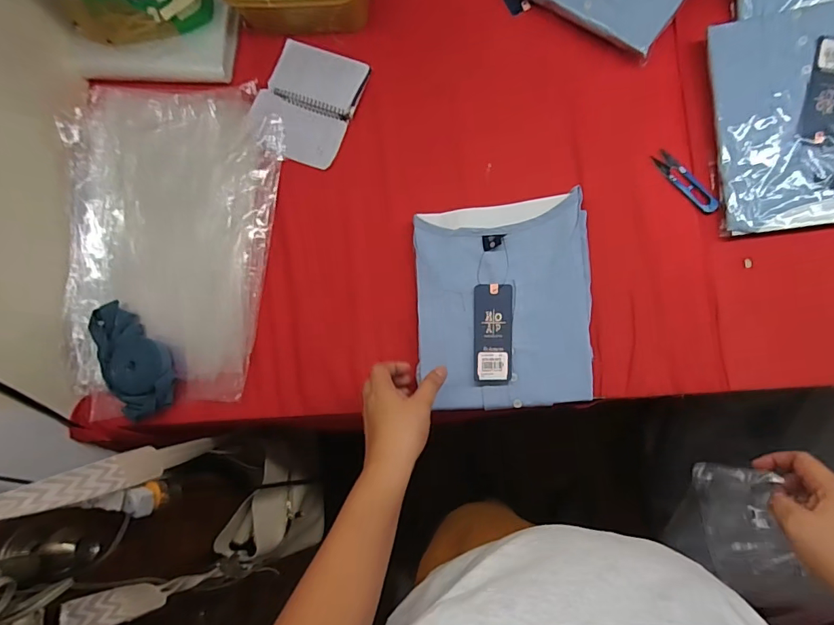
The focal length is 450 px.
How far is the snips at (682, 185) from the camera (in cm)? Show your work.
Opposite edges: (656, 154), (715, 212)
True size ≈ 10.4 cm
Apparent size = √((715 − 656)² + (212 − 154)²) = 83 px
Depth = focal length × true size / apparent size = 450 × 10.4 / 83 = 56.4 cm
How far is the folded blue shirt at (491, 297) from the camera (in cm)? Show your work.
Opposite edges: (503, 204), (503, 408)
True size ≈ 25.4 cm
Apparent size = 408 − 204 = 204 px
Depth = focal length × true size / apparent size = 450 × 25.4 / 204 = 56.0 cm
